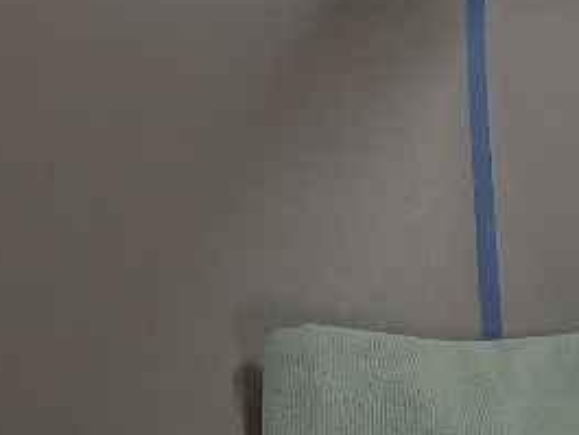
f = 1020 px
Let me know the depth of pixel column 521, row 267. [cm] No need to be exact. Number only.
=> 46
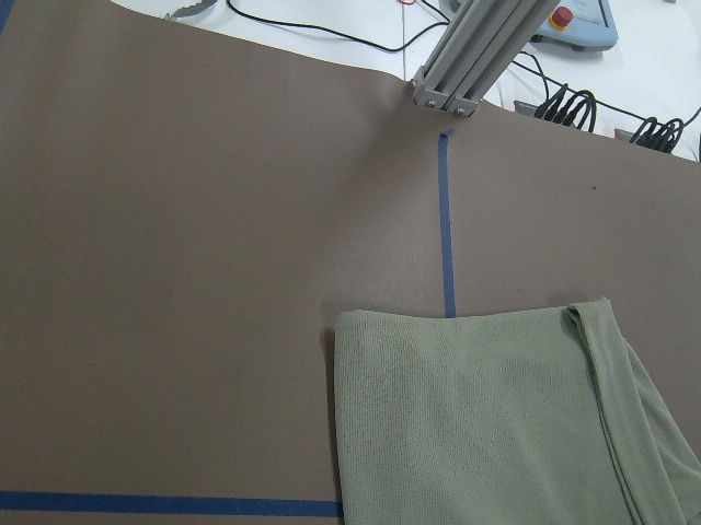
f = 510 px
Let me know the depth of pixel column 553, row 462. [cm] No need to be exact. Number only.
=> 41
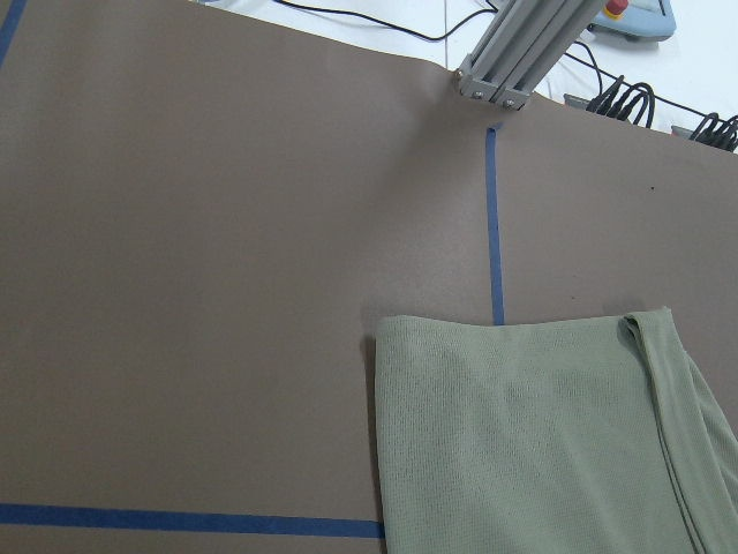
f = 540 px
Let me know the depth of pixel column 280, row 222. [cm] No need to be exact. Number only.
=> 40
